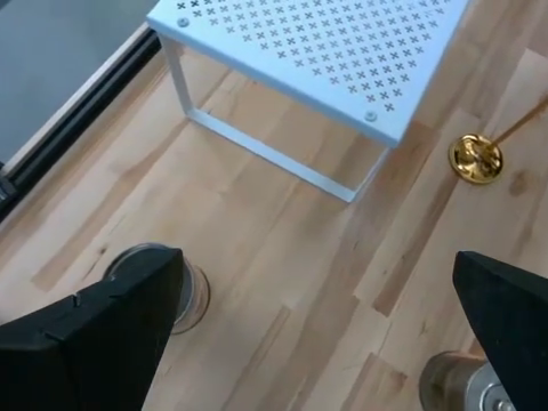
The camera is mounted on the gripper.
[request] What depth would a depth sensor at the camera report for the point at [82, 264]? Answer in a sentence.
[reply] I'd estimate 0.395 m.
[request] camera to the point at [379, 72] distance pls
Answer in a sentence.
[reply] That's 0.294 m.
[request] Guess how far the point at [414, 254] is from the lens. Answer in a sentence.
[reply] It's roughly 0.406 m from the lens.
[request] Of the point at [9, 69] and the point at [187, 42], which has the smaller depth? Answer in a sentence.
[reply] It's the point at [187, 42].
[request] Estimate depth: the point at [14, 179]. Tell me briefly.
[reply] Somewhere near 0.405 m.
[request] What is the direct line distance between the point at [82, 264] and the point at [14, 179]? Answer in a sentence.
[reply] The distance is about 0.120 m.
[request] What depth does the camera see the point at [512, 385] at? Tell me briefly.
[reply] Roughly 0.082 m.
